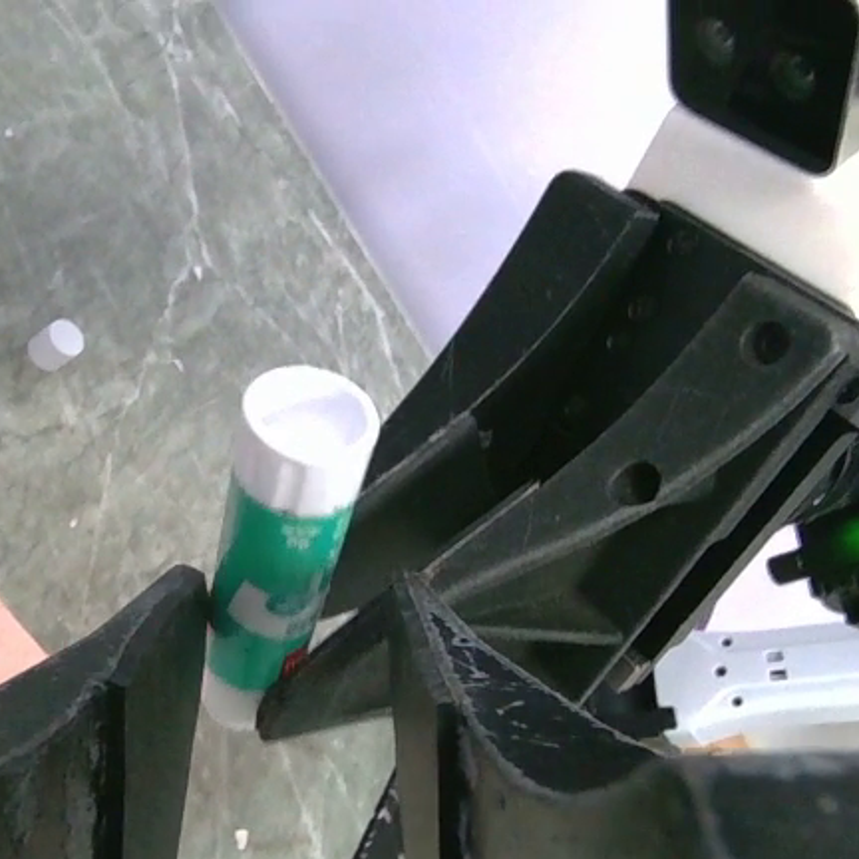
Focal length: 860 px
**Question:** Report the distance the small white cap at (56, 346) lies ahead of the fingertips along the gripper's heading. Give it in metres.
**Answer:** 0.236 metres

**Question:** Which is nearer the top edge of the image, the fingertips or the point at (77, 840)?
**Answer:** the fingertips

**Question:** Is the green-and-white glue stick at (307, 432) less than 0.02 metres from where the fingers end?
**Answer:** no

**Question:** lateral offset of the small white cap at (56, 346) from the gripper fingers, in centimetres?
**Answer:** left: 13.2 centimetres

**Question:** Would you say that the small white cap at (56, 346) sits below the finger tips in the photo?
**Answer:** no

